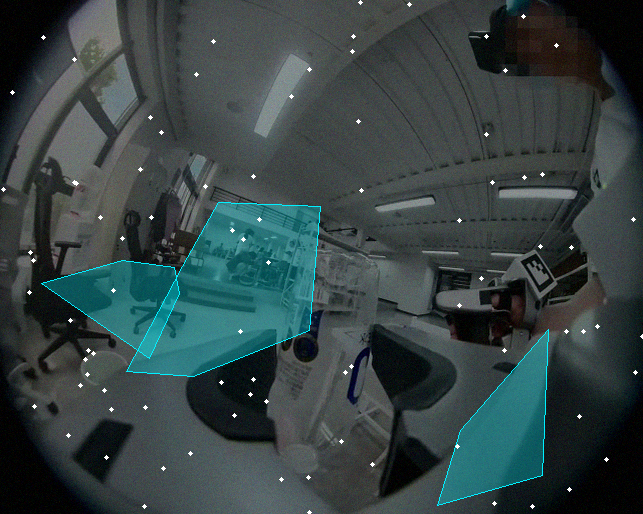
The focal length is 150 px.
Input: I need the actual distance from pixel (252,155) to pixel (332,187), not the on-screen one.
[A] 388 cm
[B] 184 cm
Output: [B] 184 cm
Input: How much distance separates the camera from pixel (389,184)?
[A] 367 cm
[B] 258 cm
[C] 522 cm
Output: [B] 258 cm
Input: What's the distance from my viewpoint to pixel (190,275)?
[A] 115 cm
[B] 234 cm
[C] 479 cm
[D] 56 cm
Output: [B] 234 cm
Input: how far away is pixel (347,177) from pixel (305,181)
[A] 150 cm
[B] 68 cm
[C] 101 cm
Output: [C] 101 cm
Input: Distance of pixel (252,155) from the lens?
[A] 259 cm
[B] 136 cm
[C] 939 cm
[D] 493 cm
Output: [A] 259 cm
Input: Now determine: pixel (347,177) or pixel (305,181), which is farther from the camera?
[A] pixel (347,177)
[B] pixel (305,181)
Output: [B] pixel (305,181)
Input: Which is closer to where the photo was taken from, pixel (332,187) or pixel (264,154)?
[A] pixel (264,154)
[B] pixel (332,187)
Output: [A] pixel (264,154)
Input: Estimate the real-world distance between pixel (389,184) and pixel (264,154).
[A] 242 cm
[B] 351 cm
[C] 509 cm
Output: [A] 242 cm
